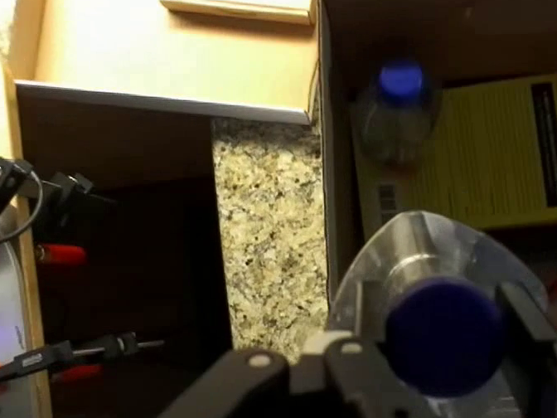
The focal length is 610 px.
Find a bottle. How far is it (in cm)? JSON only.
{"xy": [397, 111], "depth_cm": 41.2}
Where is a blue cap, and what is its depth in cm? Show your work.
Pixel: (400, 78)
Opposite edges: (377, 82), (423, 82)
Size in pixels = 423 - 377 = 46 px
Physical size ≈ 3.1 cm
Depth = focal length * physical size / size in pixels = 610 * 3.1 / 46 = 41.1 cm
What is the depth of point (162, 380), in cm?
152.3
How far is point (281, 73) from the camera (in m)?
0.644
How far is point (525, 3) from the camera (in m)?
0.427
